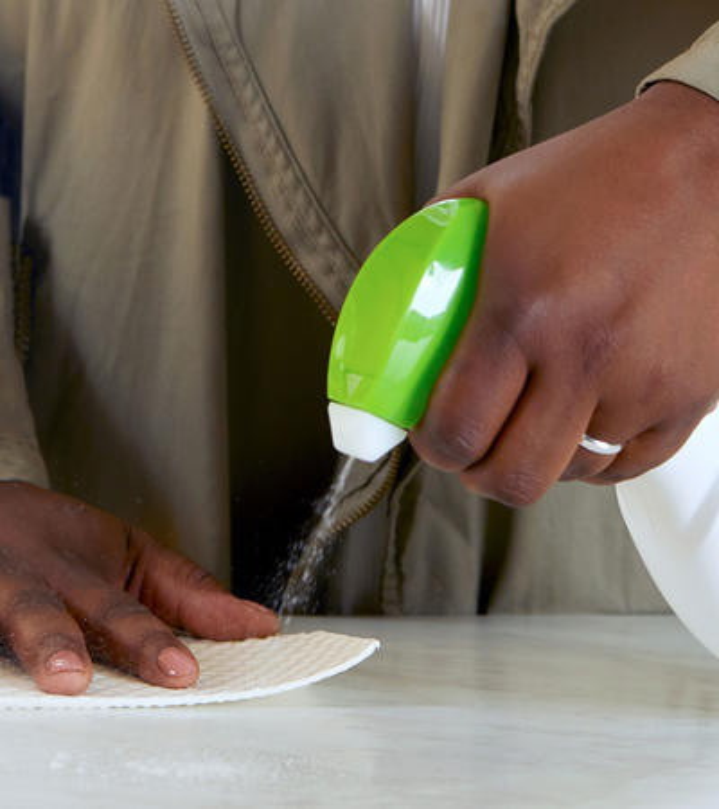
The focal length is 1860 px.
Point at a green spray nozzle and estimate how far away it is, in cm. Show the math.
Position in the image: (403, 324)
Endpoints: (346, 453), (457, 200)
Span in pixels = √((457 - 346)² + (453 - 200)²) = 276 px
Real span ≈ 8.5 cm
Depth = focal length · real span / span in pixels = 1860 · 8.5 / 276 = 57.3 cm
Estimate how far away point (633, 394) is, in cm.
58.3
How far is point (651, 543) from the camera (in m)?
0.675
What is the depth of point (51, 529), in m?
0.771
